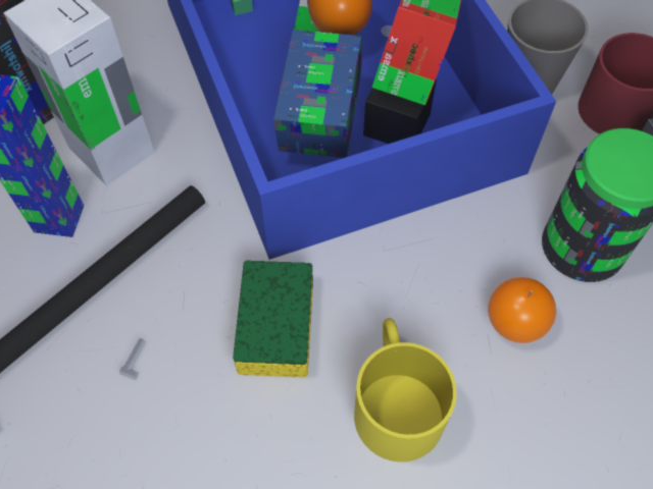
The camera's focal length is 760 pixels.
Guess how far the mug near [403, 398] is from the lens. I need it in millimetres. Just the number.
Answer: 700
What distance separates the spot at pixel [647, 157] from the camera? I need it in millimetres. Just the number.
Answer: 658
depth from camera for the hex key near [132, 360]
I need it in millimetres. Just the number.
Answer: 716
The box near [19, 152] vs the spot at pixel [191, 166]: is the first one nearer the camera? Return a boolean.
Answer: True
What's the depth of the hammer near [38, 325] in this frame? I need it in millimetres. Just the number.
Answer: 716
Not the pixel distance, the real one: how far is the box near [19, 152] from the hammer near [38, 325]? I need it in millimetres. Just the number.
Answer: 167
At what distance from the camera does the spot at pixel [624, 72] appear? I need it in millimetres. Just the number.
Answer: 875
